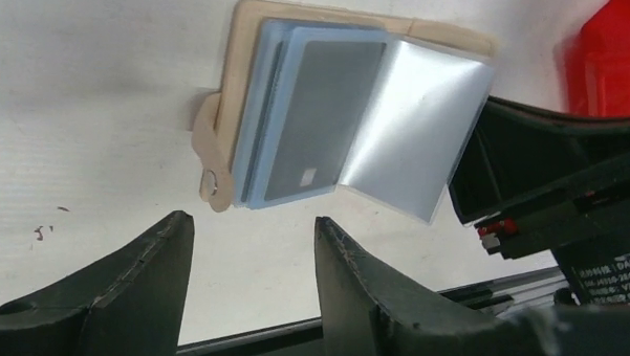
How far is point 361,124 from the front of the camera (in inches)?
9.77

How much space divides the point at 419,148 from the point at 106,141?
0.16 m

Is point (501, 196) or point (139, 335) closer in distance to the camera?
point (139, 335)

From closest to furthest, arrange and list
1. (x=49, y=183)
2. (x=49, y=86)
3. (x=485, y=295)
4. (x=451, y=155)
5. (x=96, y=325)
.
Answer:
(x=96, y=325) → (x=49, y=86) → (x=49, y=183) → (x=451, y=155) → (x=485, y=295)

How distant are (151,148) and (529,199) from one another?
0.584 ft

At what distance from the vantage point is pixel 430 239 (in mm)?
408

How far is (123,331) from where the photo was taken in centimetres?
7.9

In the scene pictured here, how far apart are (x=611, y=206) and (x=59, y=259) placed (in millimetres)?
247

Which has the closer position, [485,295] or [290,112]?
[290,112]

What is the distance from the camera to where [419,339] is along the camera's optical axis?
4.8 centimetres

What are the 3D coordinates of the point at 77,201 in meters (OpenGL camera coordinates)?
(-0.108, -0.011, -0.195)

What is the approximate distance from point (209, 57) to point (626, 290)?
206 mm

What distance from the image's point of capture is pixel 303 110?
213 millimetres

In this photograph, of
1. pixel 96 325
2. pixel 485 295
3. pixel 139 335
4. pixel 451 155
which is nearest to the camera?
pixel 96 325

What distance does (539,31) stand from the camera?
0.31 metres

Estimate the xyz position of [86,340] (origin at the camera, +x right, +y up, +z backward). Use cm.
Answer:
(-3.3, -2.4, -6.3)

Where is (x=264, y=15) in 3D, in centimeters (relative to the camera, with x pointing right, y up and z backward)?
(-2.2, 6.9, -19.0)

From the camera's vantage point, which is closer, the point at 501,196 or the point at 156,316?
the point at 156,316

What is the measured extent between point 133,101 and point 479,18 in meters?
0.20

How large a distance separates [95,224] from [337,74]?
135 millimetres

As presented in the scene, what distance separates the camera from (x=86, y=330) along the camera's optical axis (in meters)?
0.06

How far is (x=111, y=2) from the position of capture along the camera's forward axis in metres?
0.16

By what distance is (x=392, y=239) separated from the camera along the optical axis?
1.218ft
